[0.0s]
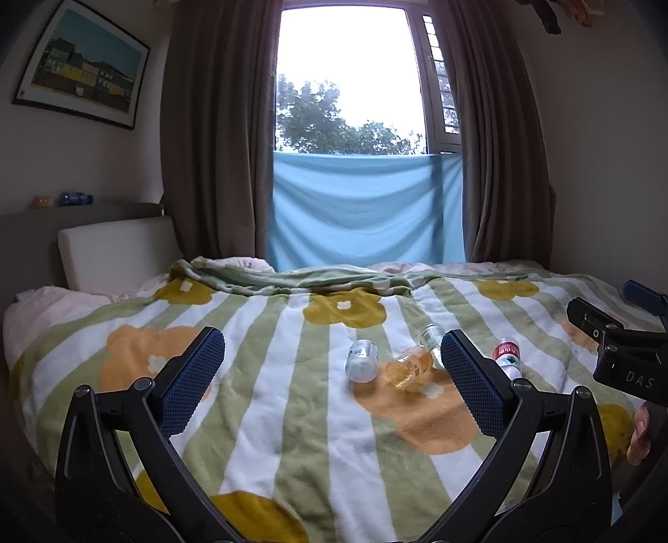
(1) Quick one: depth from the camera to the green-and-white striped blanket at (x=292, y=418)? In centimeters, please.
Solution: about 34.7 cm
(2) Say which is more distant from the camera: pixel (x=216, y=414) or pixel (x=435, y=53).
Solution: pixel (x=435, y=53)
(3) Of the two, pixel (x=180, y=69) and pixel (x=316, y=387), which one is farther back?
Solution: pixel (x=180, y=69)
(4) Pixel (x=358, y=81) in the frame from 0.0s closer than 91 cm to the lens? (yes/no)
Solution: no
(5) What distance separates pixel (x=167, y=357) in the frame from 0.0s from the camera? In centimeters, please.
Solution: about 42.7 cm
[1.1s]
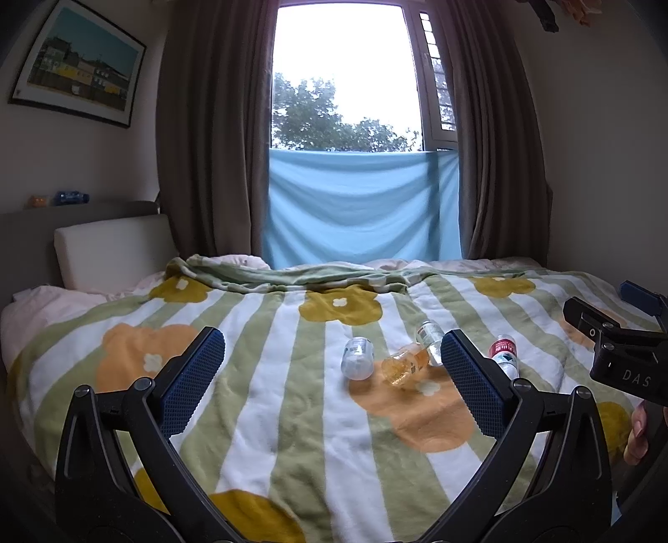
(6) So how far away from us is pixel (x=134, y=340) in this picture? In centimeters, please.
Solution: about 41.1 cm
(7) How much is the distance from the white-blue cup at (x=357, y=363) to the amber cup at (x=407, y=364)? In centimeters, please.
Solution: about 9.0 cm
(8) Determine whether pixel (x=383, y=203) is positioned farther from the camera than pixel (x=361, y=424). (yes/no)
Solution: yes
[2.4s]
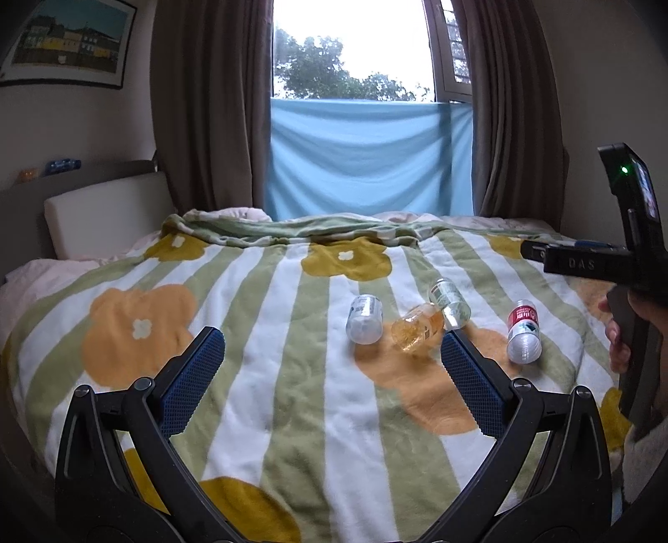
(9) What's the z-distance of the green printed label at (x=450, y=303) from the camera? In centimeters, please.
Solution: about 41.6 cm
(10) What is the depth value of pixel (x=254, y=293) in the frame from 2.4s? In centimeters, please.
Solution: about 55.0 cm
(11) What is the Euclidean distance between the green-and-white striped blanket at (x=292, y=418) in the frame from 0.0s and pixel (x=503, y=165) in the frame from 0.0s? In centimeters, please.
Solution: about 142.1 cm
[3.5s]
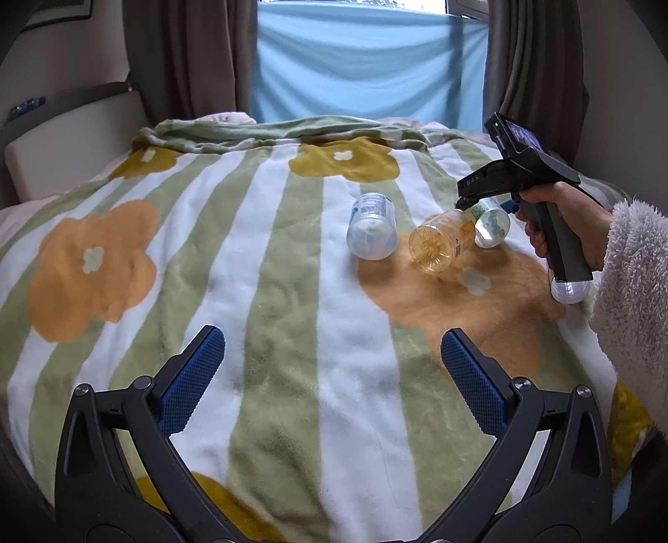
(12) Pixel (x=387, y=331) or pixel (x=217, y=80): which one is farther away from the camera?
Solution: pixel (x=217, y=80)
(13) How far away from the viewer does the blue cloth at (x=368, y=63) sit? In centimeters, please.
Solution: about 87.4 cm
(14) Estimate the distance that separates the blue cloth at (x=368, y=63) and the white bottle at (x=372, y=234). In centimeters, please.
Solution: about 99.8 cm
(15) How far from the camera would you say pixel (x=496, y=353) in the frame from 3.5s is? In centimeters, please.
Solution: about 20.1 cm
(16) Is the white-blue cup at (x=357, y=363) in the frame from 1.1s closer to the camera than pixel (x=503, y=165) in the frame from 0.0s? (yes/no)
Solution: yes
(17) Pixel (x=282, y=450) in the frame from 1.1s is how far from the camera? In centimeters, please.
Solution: about 28.1 cm
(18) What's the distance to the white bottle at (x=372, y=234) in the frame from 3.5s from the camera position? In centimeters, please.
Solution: about 29.3 cm
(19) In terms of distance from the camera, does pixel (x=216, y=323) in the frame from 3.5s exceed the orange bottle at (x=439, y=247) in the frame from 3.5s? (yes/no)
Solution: no
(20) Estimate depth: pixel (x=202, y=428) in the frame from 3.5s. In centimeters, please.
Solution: about 15.2 cm
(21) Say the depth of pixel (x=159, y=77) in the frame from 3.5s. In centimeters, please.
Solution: about 66.9 cm
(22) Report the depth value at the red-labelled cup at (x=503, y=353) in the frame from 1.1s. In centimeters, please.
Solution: about 36.5 cm
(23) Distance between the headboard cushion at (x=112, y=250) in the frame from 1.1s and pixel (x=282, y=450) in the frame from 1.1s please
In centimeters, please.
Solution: about 87.8 cm
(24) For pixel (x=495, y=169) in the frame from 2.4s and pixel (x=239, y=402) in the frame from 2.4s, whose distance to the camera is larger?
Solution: pixel (x=495, y=169) in the frame from 2.4s
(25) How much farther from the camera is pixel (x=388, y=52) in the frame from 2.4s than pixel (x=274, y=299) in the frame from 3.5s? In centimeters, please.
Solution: 75.3 cm
